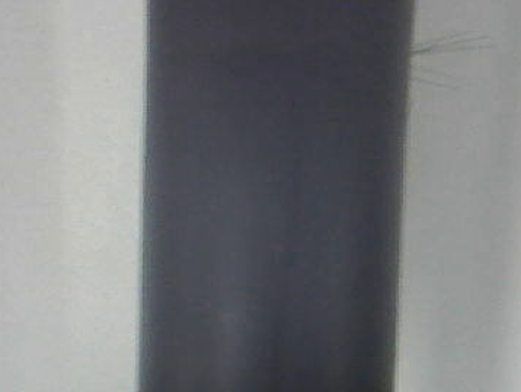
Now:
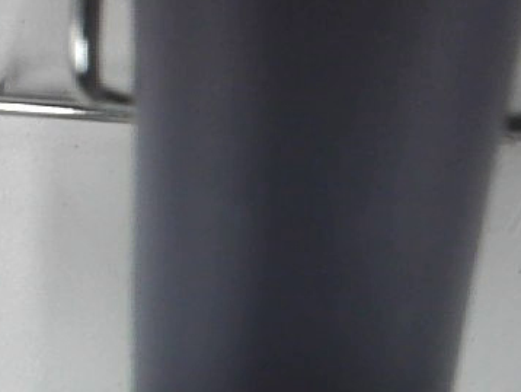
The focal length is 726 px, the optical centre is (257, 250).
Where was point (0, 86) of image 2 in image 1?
out of view
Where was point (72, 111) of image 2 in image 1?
out of view
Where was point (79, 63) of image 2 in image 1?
out of view
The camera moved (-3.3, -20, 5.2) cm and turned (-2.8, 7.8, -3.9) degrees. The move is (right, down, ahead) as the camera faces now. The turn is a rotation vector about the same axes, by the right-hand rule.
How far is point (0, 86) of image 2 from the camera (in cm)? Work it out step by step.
Match in image 1: out of view, so can't triangulate
Depth by eye ≈ 15.6 cm
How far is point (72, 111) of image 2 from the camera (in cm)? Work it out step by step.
Match in image 1: out of view, so can't triangulate
Depth by eye ≈ 15.7 cm
